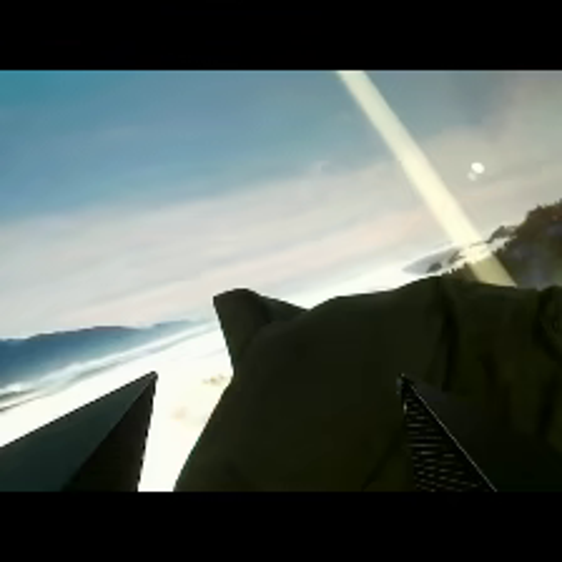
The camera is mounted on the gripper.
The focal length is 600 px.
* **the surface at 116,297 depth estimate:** 52cm
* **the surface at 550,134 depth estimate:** 71cm
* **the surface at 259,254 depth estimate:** 57cm
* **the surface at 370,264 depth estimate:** 58cm
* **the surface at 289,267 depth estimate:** 56cm
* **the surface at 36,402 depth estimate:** 47cm
